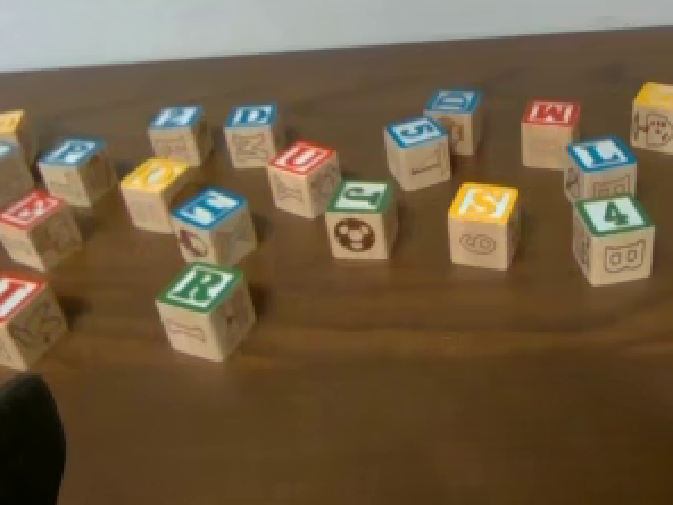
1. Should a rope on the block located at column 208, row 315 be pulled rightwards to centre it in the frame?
yes
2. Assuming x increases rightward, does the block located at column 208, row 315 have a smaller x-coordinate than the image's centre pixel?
yes
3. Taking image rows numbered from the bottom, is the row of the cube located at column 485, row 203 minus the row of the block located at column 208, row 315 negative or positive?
positive
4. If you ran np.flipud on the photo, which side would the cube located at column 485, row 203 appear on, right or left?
right
